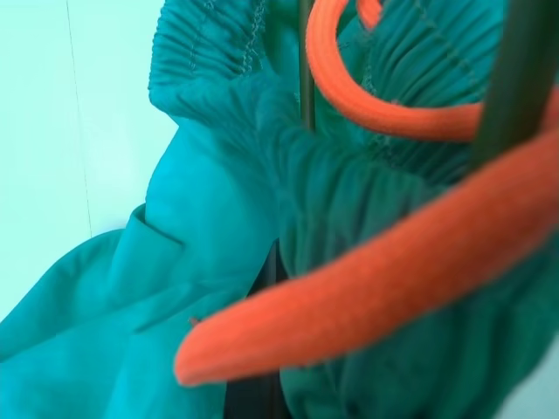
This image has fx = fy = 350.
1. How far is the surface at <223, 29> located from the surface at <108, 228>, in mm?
143mm
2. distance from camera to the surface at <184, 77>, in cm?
9.9cm
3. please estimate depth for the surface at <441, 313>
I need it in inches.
2.4in
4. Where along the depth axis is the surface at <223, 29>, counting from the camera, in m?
0.102m
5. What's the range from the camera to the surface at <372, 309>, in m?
0.057m
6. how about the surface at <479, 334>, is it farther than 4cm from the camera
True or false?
True
